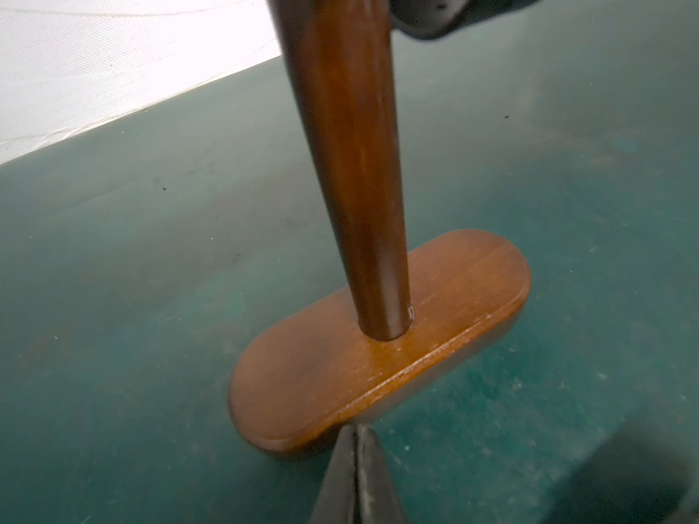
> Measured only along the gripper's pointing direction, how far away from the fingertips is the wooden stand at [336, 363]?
~22 mm
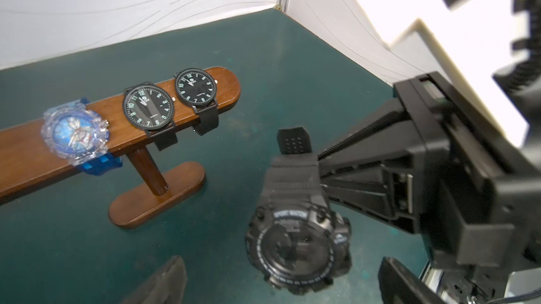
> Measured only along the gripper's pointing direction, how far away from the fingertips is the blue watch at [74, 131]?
~85 mm
